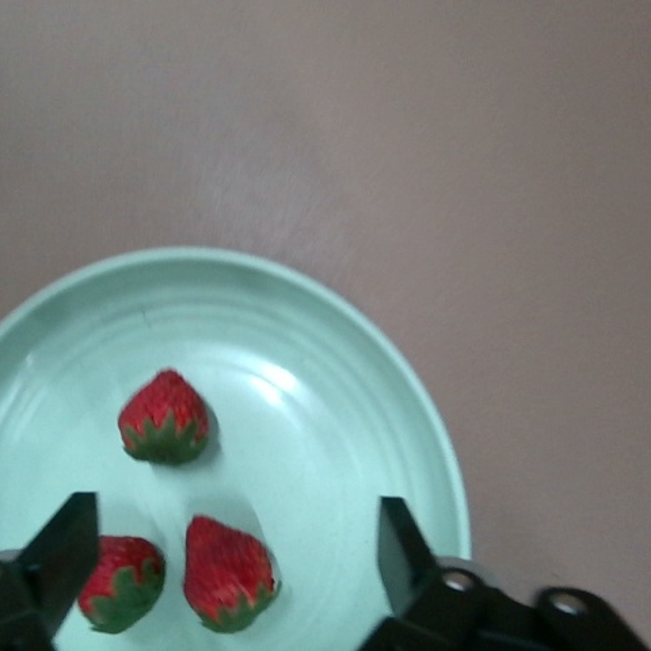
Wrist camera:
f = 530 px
- sideways and vertical correction to aim the gripper at the plate near (376, 395)?
1: 48 millimetres to the right; 36 millimetres up 2: 48 millimetres to the right; 36 millimetres down 3: 48 millimetres to the left; 36 millimetres down 4: 48 millimetres to the left; 36 millimetres up
- 1
- What's the approach-axis offset to the plate near (376, 395) from the fingertips?
1: 16 millimetres 2: 31 millimetres 3: 110 millimetres 4: 58 millimetres
- 2
